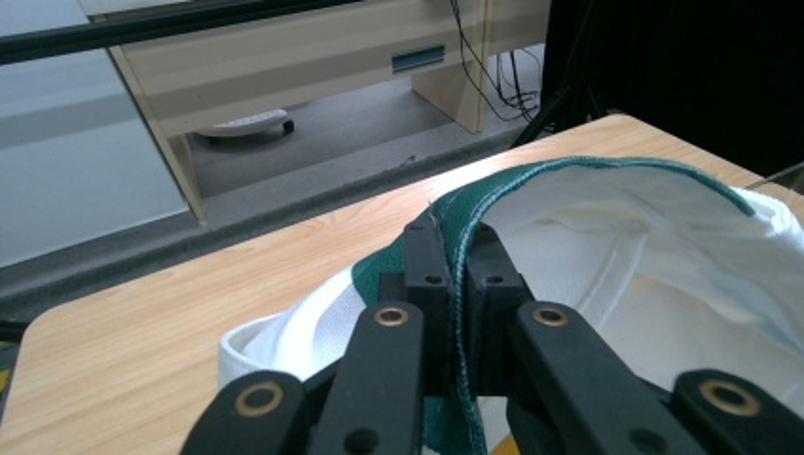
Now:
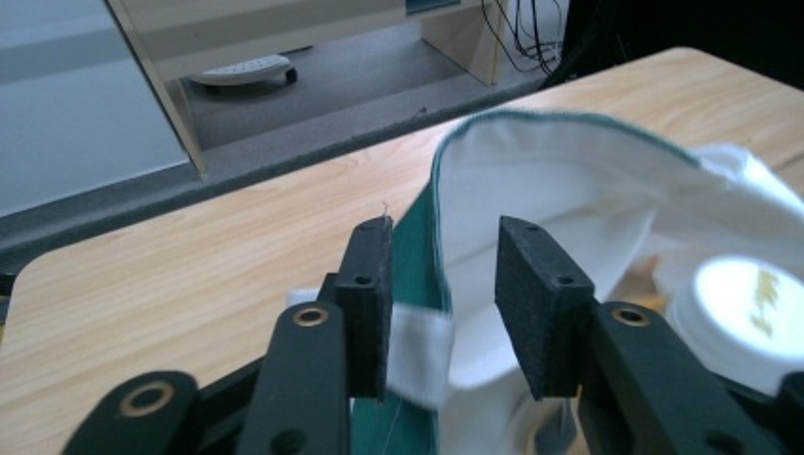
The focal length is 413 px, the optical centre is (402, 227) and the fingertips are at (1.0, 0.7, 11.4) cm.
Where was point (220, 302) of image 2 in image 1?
[196, 350]
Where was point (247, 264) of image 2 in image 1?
[221, 316]
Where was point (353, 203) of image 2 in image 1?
[317, 261]
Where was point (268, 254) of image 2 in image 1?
[240, 308]
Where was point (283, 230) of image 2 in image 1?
[255, 286]
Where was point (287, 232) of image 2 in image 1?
[258, 287]
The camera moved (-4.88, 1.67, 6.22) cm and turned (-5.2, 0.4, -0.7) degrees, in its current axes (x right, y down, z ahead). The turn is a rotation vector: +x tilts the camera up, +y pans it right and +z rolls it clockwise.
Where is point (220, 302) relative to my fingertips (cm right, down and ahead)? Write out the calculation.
Match in image 1: (196, 350)
Lens distortion: small
With the camera's turn undone = (196, 350) rotated by (5.2, -0.4, 0.7) degrees = (196, 308)
Shift in x = 196 - 220 = -24 px
Pixels from centre = 196 - 402 = -206 px
Depth = (focal length · move right - pixels from centre · move ahead) / shift = (413 · (-4.88) - (-206) · 6.22) / (-24) = (-2015.44 - (-1281.32)) / (-24) = -734.12 / (-24) = 30.6 cm
Right of the camera = (x - centre x) · depth / focal length = (220 - 402) · 30.6 / 413 = -13.5 cm
Down from the camera = (y - centre y) · depth / focal length = (302 - 227) · 30.6 / 413 = 5.6 cm
From the fingertips = (right, down, depth) - fingertips = (-13.5, 5.6, 30.6) - (1.0, 0.7, 11.4) = (-14.5, 4.9, 19.2) cm
If I closed now, would that point be between the fingertips? no
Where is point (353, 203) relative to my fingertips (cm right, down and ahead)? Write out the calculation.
Match in image 1: (317, 261)
Lens distortion: small
With the camera's turn undone = (317, 261) rotated by (5.2, -0.4, 0.7) degrees = (314, 222)
Shift in x = 314 - 353 = -39 px
Pixels from centre = 314 - 402 = -88 px
Depth = (focal length · move right - pixels from centre · move ahead) / shift = (413 · (-4.88) - (-88) · 6.22) / (-39) = (-2015.44 - (-547.36)) / (-39) = -1468.08 / (-39) = 37.6 cm
Right of the camera = (x - centre x) · depth / focal length = (353 - 402) · 37.6 / 413 = -4.5 cm
Down from the camera = (y - centre y) · depth / focal length = (203 - 227) · 37.6 / 413 = -2.2 cm
From the fingertips = (right, down, depth) - fingertips = (-4.5, -2.2, 37.6) - (1.0, 0.7, 11.4) = (-5.5, -2.9, 26.2) cm
If I closed now, would that point be between the fingertips? no
